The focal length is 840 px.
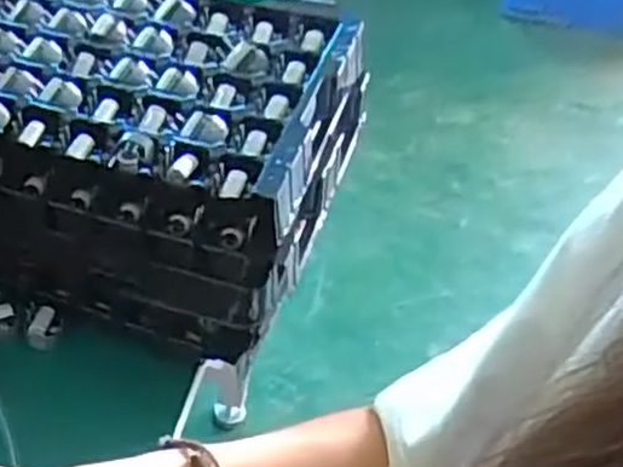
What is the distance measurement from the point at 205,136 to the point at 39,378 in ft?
0.636

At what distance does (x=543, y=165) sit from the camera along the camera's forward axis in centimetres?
198.8

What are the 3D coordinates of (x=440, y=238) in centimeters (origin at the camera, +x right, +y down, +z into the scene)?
(24.1, 2.1, 181.6)

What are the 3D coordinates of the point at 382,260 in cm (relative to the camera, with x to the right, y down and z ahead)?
(12.7, 6.0, 175.0)

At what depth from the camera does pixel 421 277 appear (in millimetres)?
1723

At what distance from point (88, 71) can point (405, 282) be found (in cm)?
122.2

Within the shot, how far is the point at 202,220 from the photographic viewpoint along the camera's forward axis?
488 mm

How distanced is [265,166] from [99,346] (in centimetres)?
16.8

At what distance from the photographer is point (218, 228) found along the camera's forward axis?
19.34 inches

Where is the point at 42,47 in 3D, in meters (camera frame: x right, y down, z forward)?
(-0.177, -0.123, 0.551)

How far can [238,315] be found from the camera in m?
0.514

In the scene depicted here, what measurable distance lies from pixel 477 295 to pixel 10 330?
4.156 feet

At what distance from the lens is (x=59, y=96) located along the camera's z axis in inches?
20.52

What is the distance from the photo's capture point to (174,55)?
0.560 metres

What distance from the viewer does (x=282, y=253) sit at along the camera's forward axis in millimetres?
480

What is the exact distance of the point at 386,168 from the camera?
197.1 centimetres

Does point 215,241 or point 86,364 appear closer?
point 215,241

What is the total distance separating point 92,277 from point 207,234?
0.095 m

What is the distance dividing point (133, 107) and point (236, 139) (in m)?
0.070
